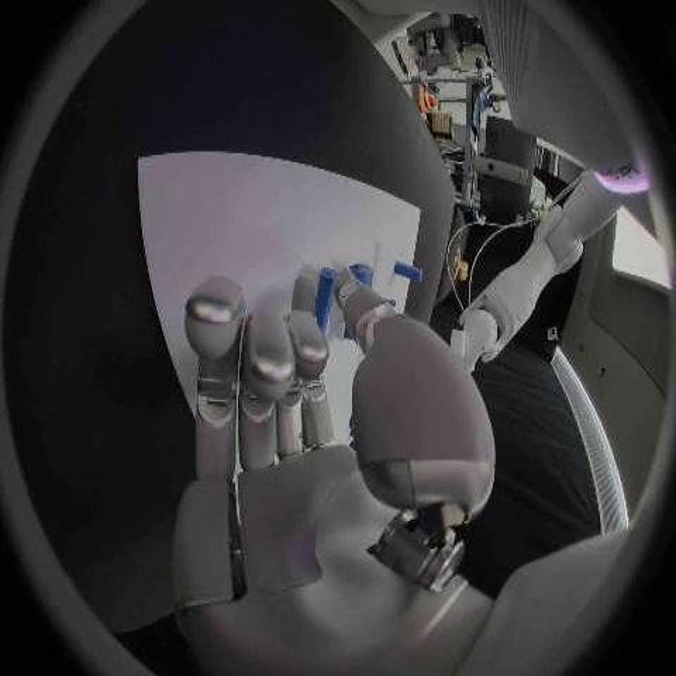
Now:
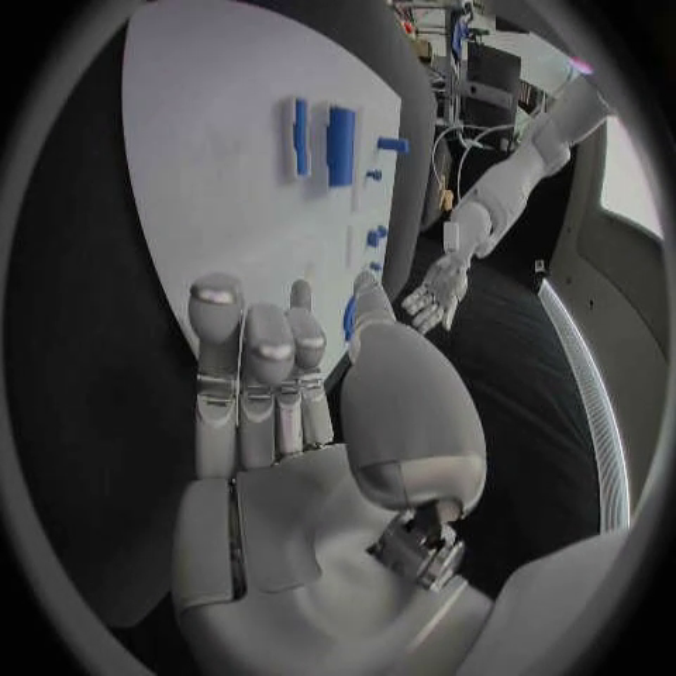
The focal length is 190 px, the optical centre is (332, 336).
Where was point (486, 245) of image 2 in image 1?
[491, 352]
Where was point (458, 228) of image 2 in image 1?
[464, 338]
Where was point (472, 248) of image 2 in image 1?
[477, 354]
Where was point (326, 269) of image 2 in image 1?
[336, 392]
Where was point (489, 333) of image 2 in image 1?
[498, 409]
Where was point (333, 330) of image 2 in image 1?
[338, 432]
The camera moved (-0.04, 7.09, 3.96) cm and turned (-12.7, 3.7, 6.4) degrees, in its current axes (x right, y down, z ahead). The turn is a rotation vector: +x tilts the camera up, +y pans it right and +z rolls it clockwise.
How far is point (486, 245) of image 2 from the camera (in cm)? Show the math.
Same point in image 1: (491, 352)
Lens distortion: too large to triangulate
Depth by eye ≈ 30.5 cm
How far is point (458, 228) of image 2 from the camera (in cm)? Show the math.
Same point in image 1: (464, 338)
Lens distortion: too large to triangulate
Depth by eye ≈ 30.6 cm
